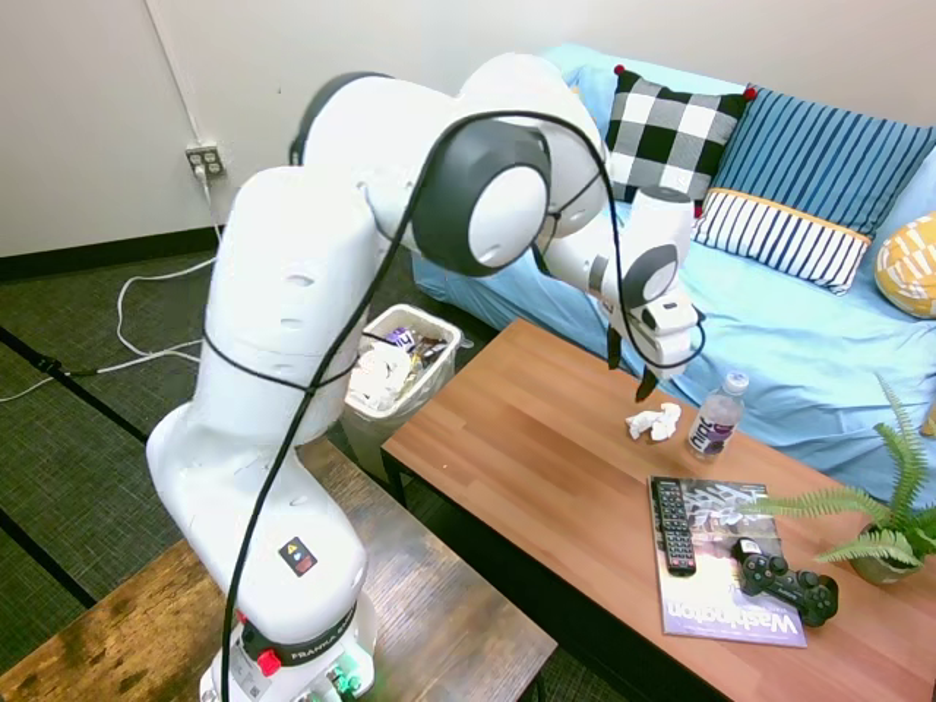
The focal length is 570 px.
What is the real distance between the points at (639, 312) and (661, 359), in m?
0.073
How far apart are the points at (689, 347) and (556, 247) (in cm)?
24.1
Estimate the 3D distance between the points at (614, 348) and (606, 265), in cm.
28.5
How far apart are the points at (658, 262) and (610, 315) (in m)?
0.239
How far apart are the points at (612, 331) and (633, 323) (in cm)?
8.8
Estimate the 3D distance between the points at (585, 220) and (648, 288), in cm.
21.0
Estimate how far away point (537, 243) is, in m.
0.733
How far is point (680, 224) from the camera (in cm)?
72.6
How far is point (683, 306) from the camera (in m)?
0.793
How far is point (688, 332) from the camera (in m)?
0.796
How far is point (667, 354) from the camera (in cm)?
79.4
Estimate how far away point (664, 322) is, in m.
0.776
